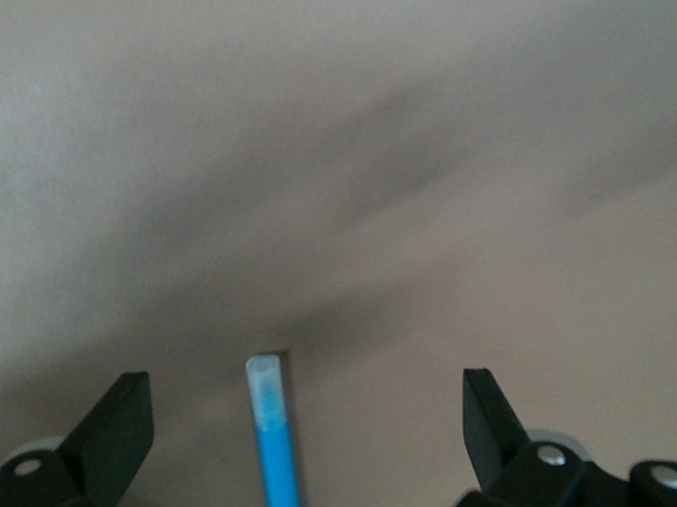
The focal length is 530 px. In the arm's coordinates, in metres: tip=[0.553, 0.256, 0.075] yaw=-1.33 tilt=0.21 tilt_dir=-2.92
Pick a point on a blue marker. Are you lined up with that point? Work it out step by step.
Blue marker: pixel (262, 369)
Where the gripper would land: (317, 262)
Offset right in the picture ≈ -0.028 m
Offset up in the picture ≈ -0.056 m
Picture right, in the arm's axes = (cos(yaw), sin(yaw)) = (cos(-1.33), sin(-1.33)) = (0.238, -0.971)
Picture up, in the arm's axes = (-sin(yaw), cos(yaw)) = (0.971, 0.238)
Move = offset right × picture right + offset up × picture up = -0.028 × (0.238, -0.971) + (-0.056) × (0.971, 0.238) = (-0.061, 0.014) m
Goal = tip + move = (0.553, 0.256) + (-0.061, 0.014) = (0.492, 0.270) m
Distance to move = √((-0.061)² + 0.014²) = 0.063 m
Lined up (within 0.02 m)? 0.063 ≥ 0.02, so no
